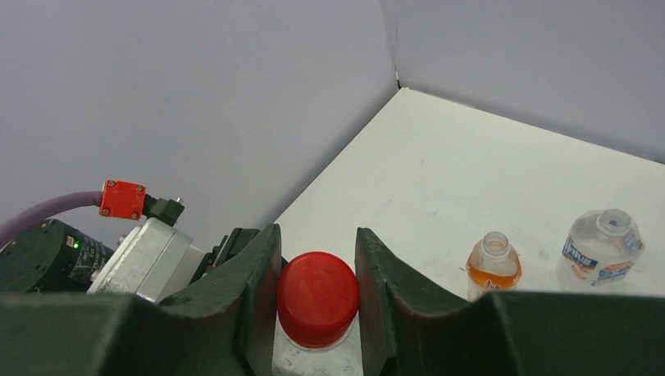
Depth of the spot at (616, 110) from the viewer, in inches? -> Looks like 23.9 inches.
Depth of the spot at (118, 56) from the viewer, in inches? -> Looks like 18.6 inches.
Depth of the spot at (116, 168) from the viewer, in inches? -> Looks like 20.8 inches.
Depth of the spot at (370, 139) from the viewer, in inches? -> Looks like 34.3 inches.
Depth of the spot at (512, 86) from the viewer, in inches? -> Looks like 28.1 inches.
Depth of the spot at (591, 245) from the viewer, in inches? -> Looks like 16.8 inches.
